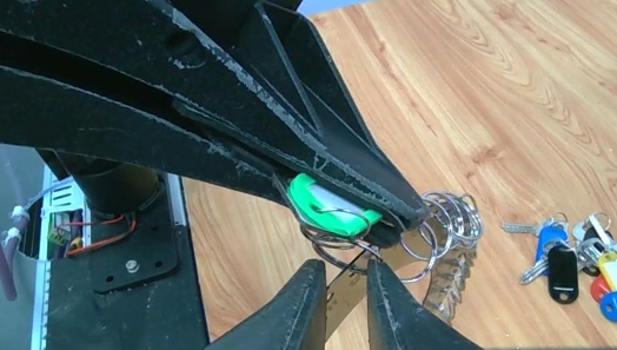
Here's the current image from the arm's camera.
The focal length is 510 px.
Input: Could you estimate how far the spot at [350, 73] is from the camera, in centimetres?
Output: I'd estimate 58.8 centimetres.
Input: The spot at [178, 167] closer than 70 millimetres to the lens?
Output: no
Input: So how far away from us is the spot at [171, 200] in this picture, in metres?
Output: About 0.482 metres.
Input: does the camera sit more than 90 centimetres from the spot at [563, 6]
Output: no
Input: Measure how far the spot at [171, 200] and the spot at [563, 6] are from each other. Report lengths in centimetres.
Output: 53.5 centimetres
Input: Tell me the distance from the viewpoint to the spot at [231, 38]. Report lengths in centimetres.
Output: Looks like 15.5 centimetres.
